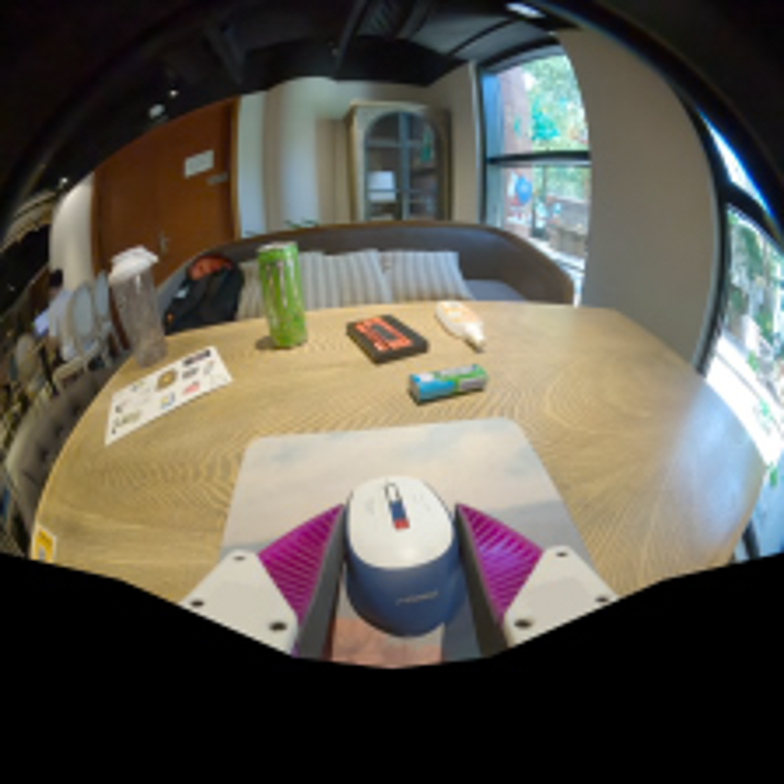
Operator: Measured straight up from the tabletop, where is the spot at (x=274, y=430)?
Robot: 0.0 inches.
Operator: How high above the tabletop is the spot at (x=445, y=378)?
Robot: 0.8 inches.
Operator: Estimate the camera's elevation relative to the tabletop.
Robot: 7.7 inches.
